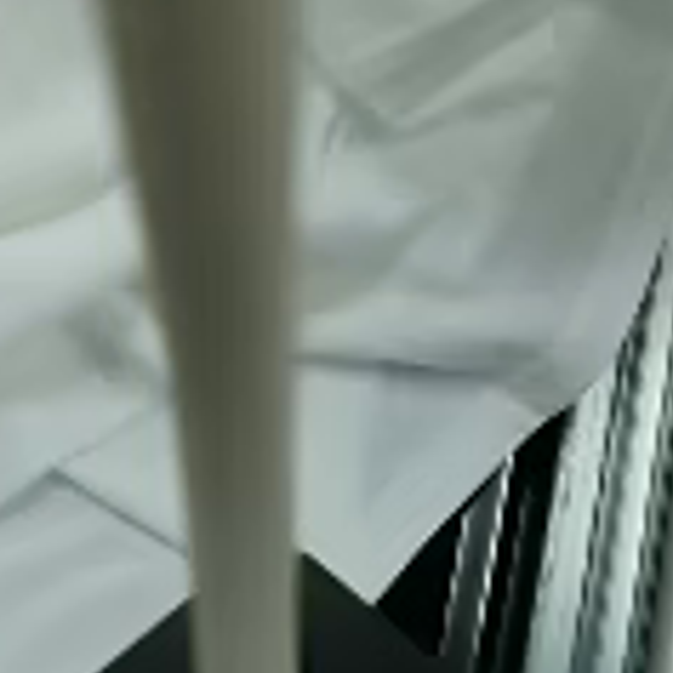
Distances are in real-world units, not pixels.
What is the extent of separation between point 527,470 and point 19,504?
0.157 metres

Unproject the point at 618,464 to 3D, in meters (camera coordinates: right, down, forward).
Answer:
(0.089, 0.041, 0.437)

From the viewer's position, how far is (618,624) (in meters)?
0.424

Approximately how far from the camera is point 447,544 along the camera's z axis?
419 mm

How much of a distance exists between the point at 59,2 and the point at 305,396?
13.4 centimetres

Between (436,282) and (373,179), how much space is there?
38 millimetres

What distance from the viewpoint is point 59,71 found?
15.23 inches

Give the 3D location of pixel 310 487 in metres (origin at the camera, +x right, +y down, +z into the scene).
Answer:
(-0.008, 0.045, 0.407)

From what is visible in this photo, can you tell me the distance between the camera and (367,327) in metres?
0.416

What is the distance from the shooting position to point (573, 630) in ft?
1.383

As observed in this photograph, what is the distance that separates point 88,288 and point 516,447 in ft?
0.472

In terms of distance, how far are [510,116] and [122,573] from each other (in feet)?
0.615

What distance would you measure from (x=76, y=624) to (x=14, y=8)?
17.5cm

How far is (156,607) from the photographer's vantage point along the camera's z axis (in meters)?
0.387

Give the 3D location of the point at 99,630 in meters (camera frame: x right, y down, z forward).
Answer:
(-0.067, 0.083, 0.382)

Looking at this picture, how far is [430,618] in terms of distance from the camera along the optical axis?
412 mm

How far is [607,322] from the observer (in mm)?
428

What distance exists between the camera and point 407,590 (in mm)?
413
